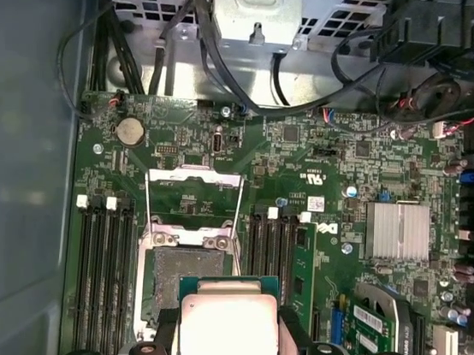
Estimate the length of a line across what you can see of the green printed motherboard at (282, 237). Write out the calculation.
True size ≈ 29.9 cm
Opposite edges: (70, 222), (456, 251)
Size in pixels = √((456 - 70)² + (251 - 222)²) = 387 px
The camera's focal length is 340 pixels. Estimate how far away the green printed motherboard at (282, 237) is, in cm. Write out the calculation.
Depth = focal length · true size / size in pixels = 340 · 29.9 / 387 = 26.3 cm
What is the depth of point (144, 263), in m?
0.25
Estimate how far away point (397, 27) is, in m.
0.20
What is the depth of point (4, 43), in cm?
15.1
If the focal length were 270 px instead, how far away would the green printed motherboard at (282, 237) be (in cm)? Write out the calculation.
Depth = focal length · true size / size in pixels = 270 · 29.9 / 387 = 20.9 cm
